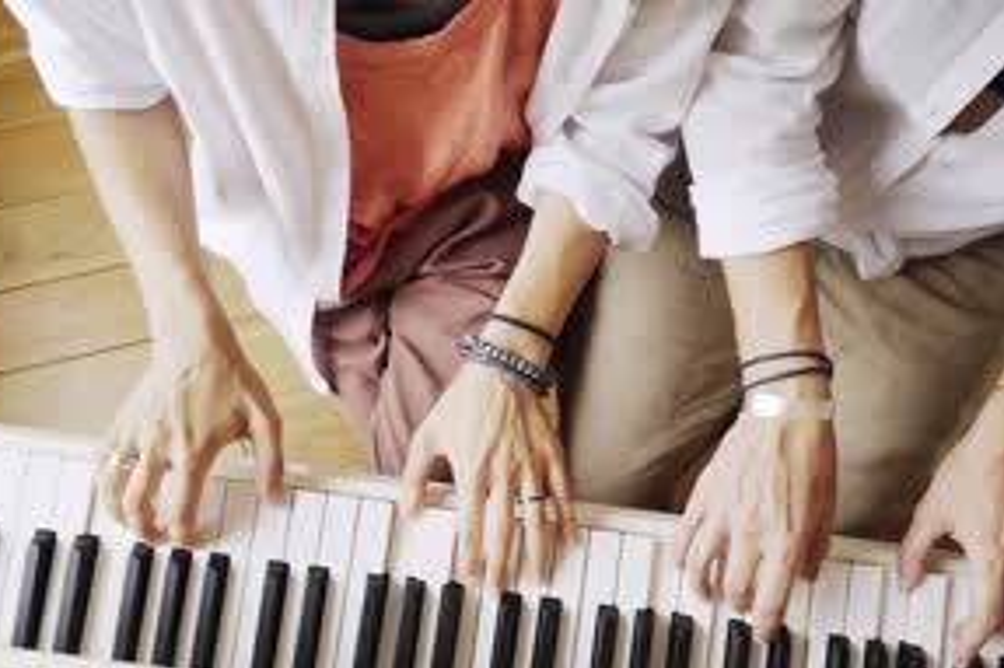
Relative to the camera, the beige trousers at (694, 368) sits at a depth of 5 feet.
